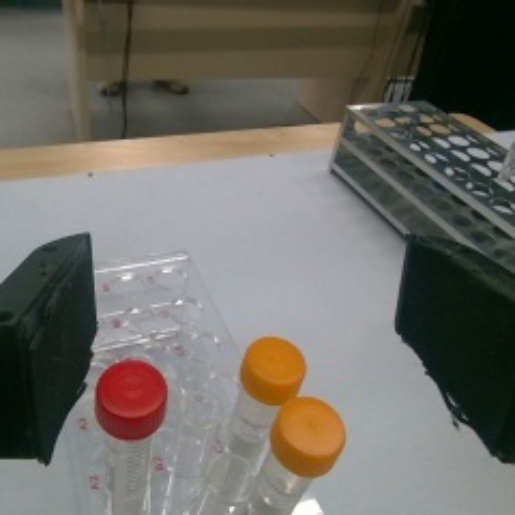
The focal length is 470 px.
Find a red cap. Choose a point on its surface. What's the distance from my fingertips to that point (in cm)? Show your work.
Where the fingertips would meet: at (241, 266), depth ≈ 11.2 cm
Red cap: at (131, 391), depth ≈ 13.2 cm
Ahead = object depth - fingertip depth = 13.2 - 11.2 = 2.0 cm
Right of the fingertips ≈ -2.9 cm
Down from the fingertips ≈ 3.6 cm
Total distance = √(ahead² + right² + down²) = √(2.0² + (-2.9)² + 3.6²) = 5.0 cm
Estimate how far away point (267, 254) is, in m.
0.387
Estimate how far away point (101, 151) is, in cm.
52.9
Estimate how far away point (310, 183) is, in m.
0.479
